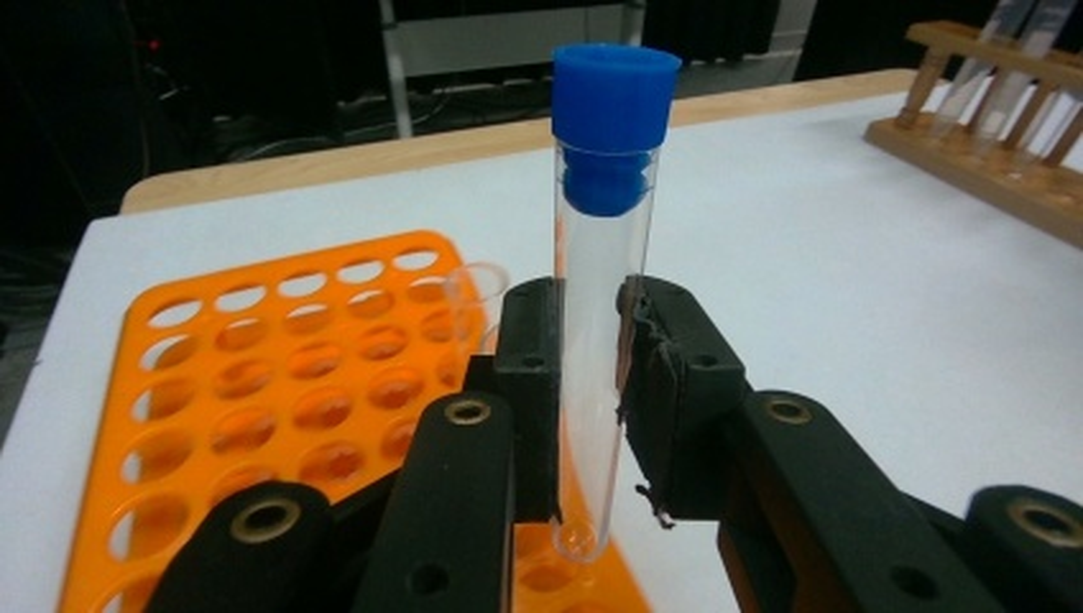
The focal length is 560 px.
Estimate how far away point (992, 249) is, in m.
0.329
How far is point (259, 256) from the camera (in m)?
0.309
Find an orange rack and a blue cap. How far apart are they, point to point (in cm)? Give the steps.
Orange rack: pixel (256, 371), depth ≈ 18.4 cm
Blue cap: pixel (616, 103), depth ≈ 5.7 cm
Difference in the image plane ≈ 11.1 cm
Depth difference = 18.4 - 5.7 = 12.7 cm
Distance = √(difference in the image plane² + depth difference²) = √(11.1² + 12.7²) = 16.9 cm
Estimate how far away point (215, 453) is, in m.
0.158
